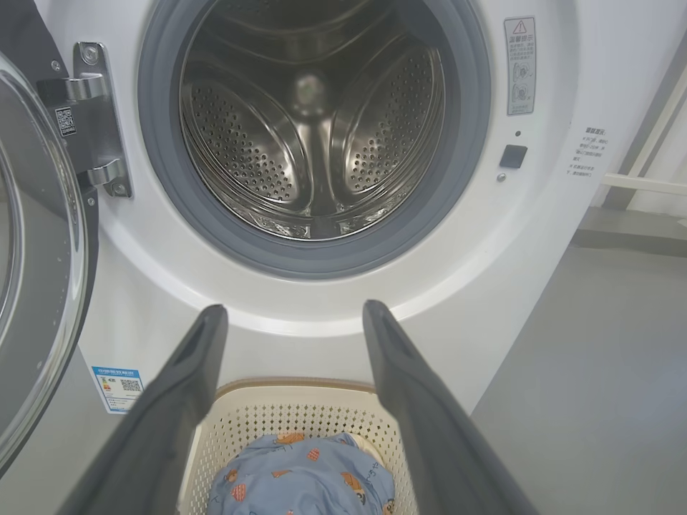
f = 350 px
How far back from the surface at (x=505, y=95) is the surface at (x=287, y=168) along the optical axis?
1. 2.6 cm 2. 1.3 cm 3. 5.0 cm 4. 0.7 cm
3
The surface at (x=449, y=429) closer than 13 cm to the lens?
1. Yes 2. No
1
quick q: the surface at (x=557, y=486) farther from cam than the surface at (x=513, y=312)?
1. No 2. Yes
2
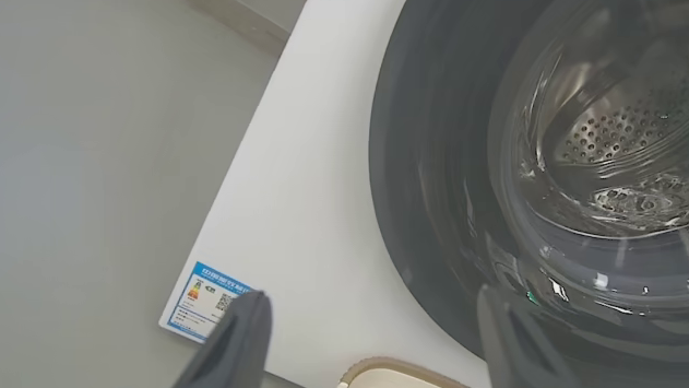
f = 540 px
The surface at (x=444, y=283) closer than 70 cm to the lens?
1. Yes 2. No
1
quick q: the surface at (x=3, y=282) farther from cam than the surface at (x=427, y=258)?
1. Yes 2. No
1
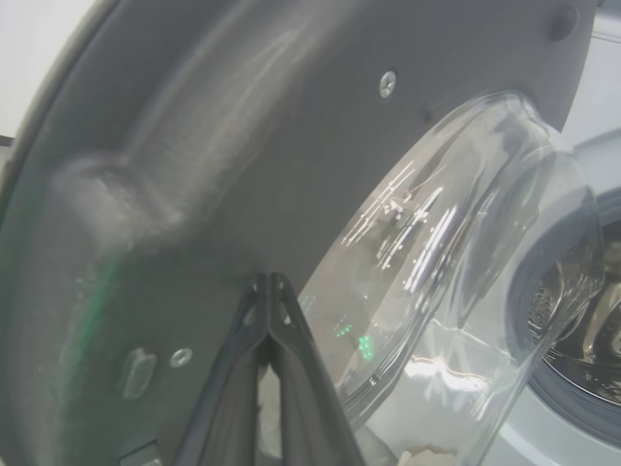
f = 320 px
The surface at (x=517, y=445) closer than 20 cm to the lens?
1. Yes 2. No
2
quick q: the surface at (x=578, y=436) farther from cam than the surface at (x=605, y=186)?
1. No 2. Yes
2
